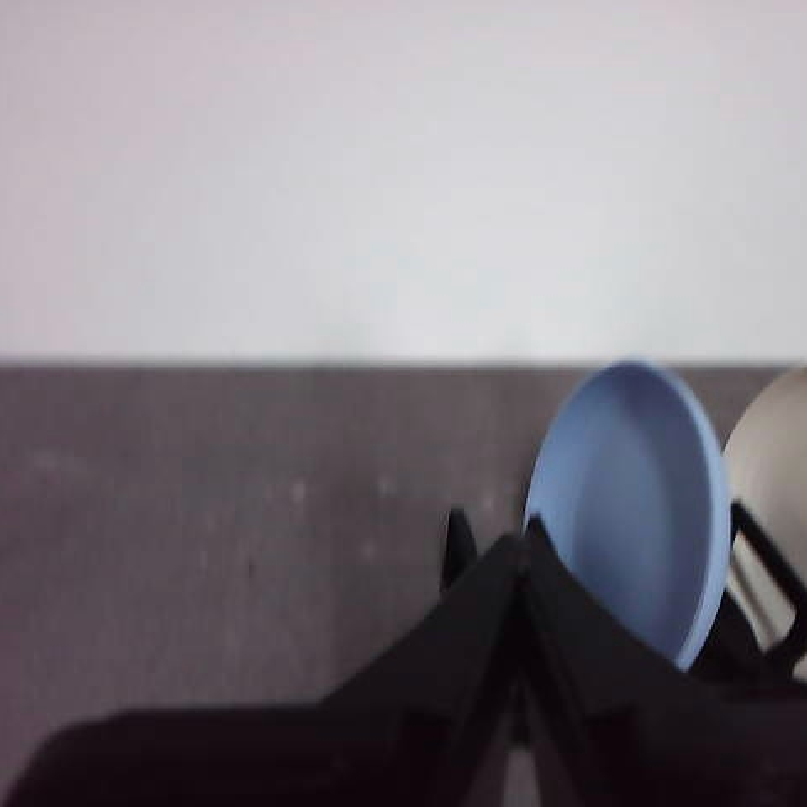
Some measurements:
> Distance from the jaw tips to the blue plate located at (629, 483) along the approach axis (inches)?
12.2
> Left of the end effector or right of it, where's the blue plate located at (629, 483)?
right
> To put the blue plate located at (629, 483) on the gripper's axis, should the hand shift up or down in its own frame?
down
